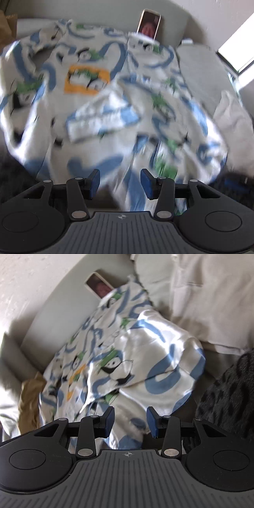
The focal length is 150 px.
Question: quick q: the white garment located at 101,94 farther from cam than the phone located at 149,23?
Answer: no

Question: quick q: the spot at 167,140 farther from cam than the spot at 219,123?
Answer: no

Question: quick q: the spot at 172,69 farther from cam than the spot at 135,173?
Answer: yes

Question: quick q: the spot at 52,81 farther from cam than the spot at 113,37?
Answer: no

